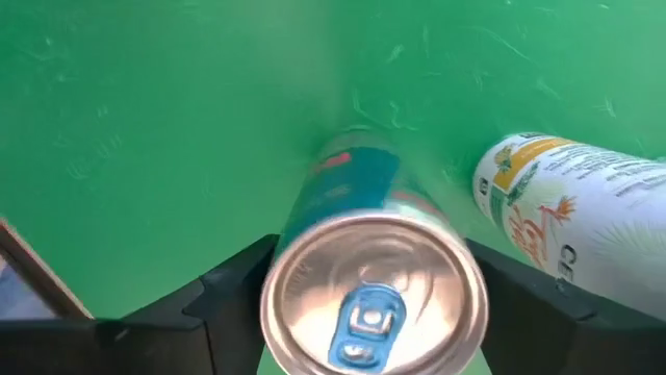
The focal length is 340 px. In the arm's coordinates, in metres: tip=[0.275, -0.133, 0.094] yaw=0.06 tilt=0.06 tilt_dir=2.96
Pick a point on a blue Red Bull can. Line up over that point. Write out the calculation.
Blue Red Bull can: pixel (376, 298)
Going straight down, the gripper lands at: (367, 249)
Offset right in the image ≈ 0.001 m
Offset up in the image ≈ 0.008 m, after correcting for the viewing angle (in raw pixels, the point is below the landing spot)
Image right, in the arm's axes = (cos(yaw), sin(yaw)) = (cos(0.06), sin(0.06)) = (0.998, 0.060)
Image up, in the arm's axes = (-sin(yaw), cos(yaw)) = (-0.060, 0.998)
Move = offset right · image right + offset up · image up = 0.001 · (0.998, 0.060) + 0.008 · (-0.060, 0.998) = (0.001, 0.008) m
Goal = tip + move = (0.275, -0.133) + (0.001, 0.008) = (0.276, -0.125) m
Distance to move = √(0.001² + 0.008²) = 0.008 m
Lined up before the move (within 0.02 m)? 0.008 < 0.02, so yes
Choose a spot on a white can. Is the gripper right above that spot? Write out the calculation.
White can: pixel (569, 194)
Going straight down, the gripper lands at: (367, 249)
Offset right in the image ≈ 0.072 m
Offset up in the image ≈ 0.014 m
Image right, in the arm's axes = (cos(yaw), sin(yaw)) = (cos(0.06), sin(0.06)) = (0.998, 0.060)
Image up, in the arm's axes = (-sin(yaw), cos(yaw)) = (-0.060, 0.998)
Move = offset right · image right + offset up · image up = 0.072 · (0.998, 0.060) + 0.014 · (-0.060, 0.998) = (0.071, 0.018) m
Goal = tip + move = (0.275, -0.133) + (0.071, 0.018) = (0.346, -0.115) m
Distance to move = √(0.071² + 0.018²) = 0.073 m
Lined up (within 0.02 m)? 0.073 ≥ 0.02, so no
